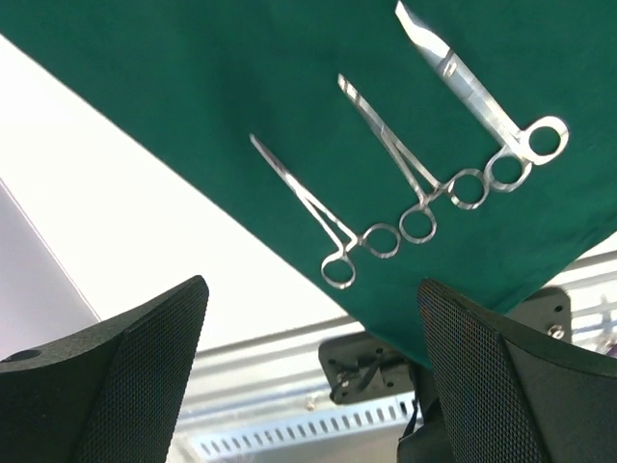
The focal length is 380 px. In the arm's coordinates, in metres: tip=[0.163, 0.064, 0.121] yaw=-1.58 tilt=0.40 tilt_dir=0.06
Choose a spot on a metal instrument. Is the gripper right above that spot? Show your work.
Metal instrument: pixel (311, 203)
Where the gripper would land: (318, 187)
Offset right in the image ≈ -0.005 m
Offset up in the image ≈ -0.011 m
Image right, in the arm's axes = (cos(yaw), sin(yaw)) = (cos(-1.58), sin(-1.58)) = (-0.009, -1.000)
Image up, in the arm's axes = (-sin(yaw), cos(yaw)) = (1.000, -0.009)
Move = offset right · image right + offset up · image up = -0.005 · (-0.009, -1.000) + (-0.011) · (1.000, -0.009) = (-0.011, 0.005) m
Target = tip + move = (0.163, 0.064) + (-0.011, 0.005) = (0.152, 0.069) m
Length of the move = √((-0.011)² + 0.005²) = 0.012 m
Lined up (within 0.02 m)? 0.012 < 0.02, so yes
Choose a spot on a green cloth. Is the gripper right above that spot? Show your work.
Green cloth: pixel (191, 74)
Where the gripper would land: (318, 187)
Offset right in the image ≈ -0.077 m
Offset up in the image ≈ 0.070 m
Image right, in the arm's axes = (cos(yaw), sin(yaw)) = (cos(-1.58), sin(-1.58)) = (-0.009, -1.000)
Image up, in the arm's axes = (-sin(yaw), cos(yaw)) = (1.000, -0.009)
Move = offset right · image right + offset up · image up = -0.077 · (-0.009, -1.000) + 0.070 · (1.000, -0.009) = (0.071, 0.076) m
Target = tip + move = (0.163, 0.064) + (0.071, 0.076) = (0.234, 0.140) m
Length of the move = √(0.071² + 0.076²) = 0.104 m
Lined up (within 0.02 m)? 0.104 ≥ 0.02, so no
